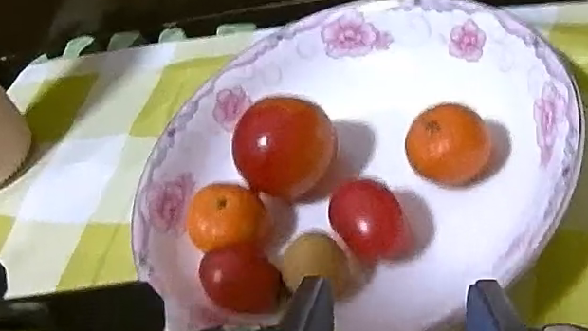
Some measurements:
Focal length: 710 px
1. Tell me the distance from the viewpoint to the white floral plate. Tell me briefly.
Along the camera's viewing axis, the white floral plate is 331 millimeters out.
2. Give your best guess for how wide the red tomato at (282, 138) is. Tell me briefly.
From the image, the width of the red tomato at (282, 138) is estimated at 42 millimeters.
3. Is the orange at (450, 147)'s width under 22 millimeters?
No
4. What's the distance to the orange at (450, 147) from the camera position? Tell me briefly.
The range from the camera to the orange at (450, 147) is 263 millimeters.
